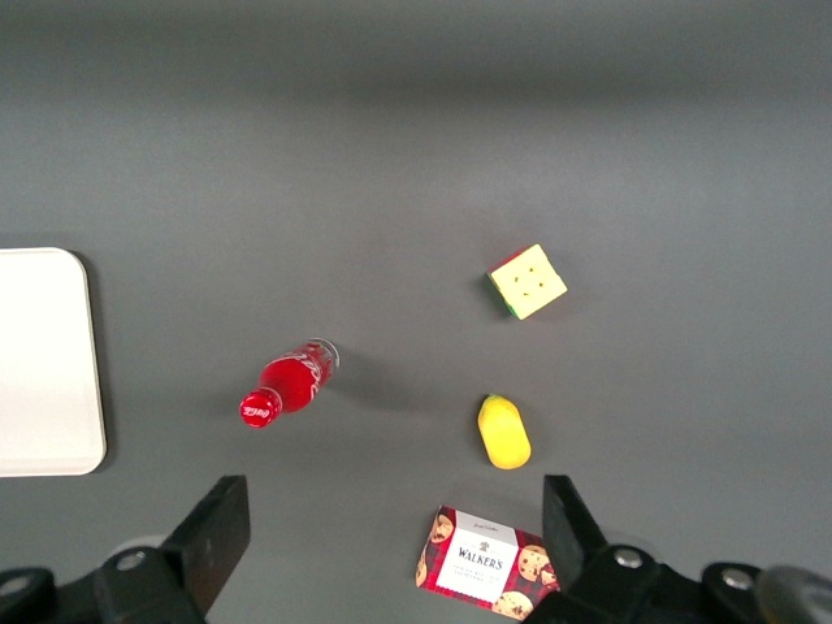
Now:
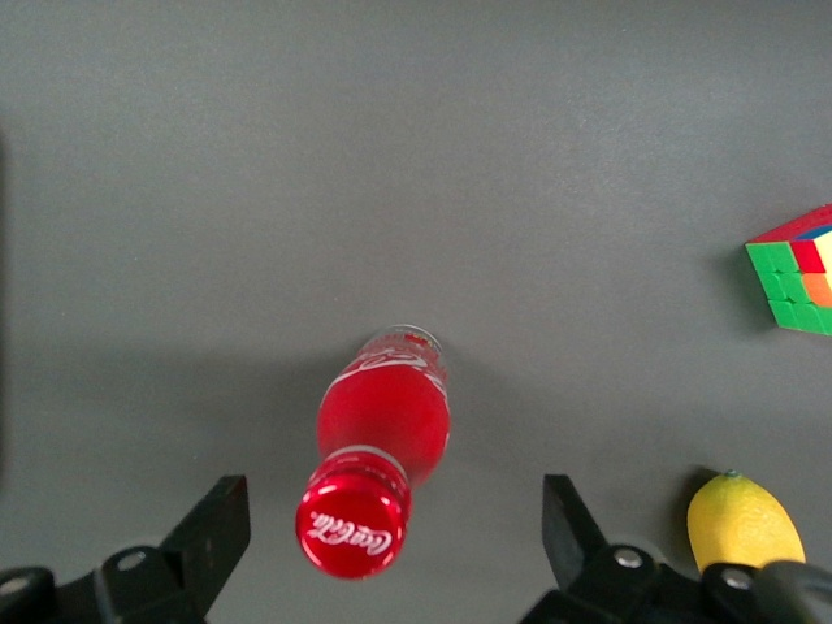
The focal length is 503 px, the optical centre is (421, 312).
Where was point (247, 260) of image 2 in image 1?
[229, 316]
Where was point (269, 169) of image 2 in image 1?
[234, 268]
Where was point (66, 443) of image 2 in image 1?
[150, 423]
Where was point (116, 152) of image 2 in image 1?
[155, 270]
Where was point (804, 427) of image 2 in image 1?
[537, 366]
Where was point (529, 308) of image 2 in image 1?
[378, 322]
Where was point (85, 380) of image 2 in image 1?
[155, 388]
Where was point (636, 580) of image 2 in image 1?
on the gripper
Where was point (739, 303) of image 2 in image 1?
[489, 304]
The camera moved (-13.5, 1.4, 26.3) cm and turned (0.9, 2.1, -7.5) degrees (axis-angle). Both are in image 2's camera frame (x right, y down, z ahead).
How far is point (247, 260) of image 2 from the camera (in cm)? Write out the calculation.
In image 1: (229, 316)
Lens distortion: small
Corrected for the turn = (229, 316) rotated by (-0.9, -2.1, 7.5) degrees = (208, 297)
Shift in x = 208 − 247 = -39 px
Pixels from centre = 208 − 421 = -213 px
Depth = (focal length × move right − pixels from centre × move ahead) ÷ shift = (503 × (-13.5) − (-213) × 26.3) ÷ (-39) = (-6790.5 − (-5601.9)) ÷ (-39) = -1188.6 ÷ (-39) = 30.5 cm
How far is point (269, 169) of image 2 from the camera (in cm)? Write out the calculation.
In image 1: (234, 268)
Lens distortion: small
Corrected for the turn = (234, 268) rotated by (-0.9, -2.1, 7.5) degrees = (220, 250)
Shift in y = 250 − 169 = 81 px
Pixels from centre = 250 − 312 = -62 px
Depth = (focal length × move down − pixels from centre × move ahead) ÷ shift = (503 × 1.4 − (-62) × 26.3) ÷ 81 = (704.2 − (-1630.6)) ÷ 81 = 2334.8 ÷ 81 = 28.8 cm
